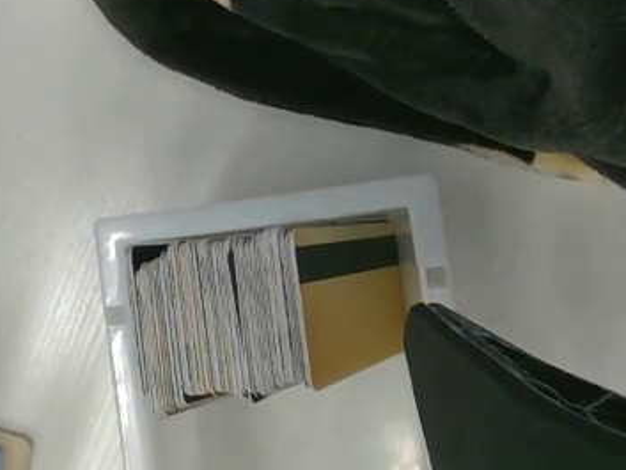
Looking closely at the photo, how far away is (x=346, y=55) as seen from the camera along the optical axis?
0.299m

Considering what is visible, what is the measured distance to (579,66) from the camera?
23.1cm

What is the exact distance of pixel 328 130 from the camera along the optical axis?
0.343 metres

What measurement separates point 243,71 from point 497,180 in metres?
0.117

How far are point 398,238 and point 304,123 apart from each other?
8.0 centimetres

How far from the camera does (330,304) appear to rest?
0.887ft

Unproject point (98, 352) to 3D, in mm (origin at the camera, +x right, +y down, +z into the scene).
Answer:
(-99, 54, 344)

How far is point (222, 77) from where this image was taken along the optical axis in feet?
1.098

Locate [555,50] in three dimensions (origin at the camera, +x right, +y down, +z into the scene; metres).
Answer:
(0.069, -0.054, 0.235)

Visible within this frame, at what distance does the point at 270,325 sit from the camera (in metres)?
0.262

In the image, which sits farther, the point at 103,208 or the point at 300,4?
the point at 103,208

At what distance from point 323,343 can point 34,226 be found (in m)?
0.161

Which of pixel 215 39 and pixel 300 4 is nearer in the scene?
pixel 300 4

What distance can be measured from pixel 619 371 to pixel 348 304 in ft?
0.433

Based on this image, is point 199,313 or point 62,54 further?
point 62,54

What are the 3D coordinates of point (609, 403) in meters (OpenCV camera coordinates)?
(0.036, 0.021, 0.102)

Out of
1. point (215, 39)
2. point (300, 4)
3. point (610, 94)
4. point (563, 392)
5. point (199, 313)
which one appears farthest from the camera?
point (215, 39)

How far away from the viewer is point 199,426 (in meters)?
0.341

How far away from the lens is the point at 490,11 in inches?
9.43

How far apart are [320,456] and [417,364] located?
0.204m

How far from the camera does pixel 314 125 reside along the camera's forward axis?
343 millimetres

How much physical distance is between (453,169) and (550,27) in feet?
0.381

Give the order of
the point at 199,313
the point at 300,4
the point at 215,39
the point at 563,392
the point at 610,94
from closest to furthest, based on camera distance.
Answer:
the point at 563,392 < the point at 610,94 < the point at 199,313 < the point at 300,4 < the point at 215,39
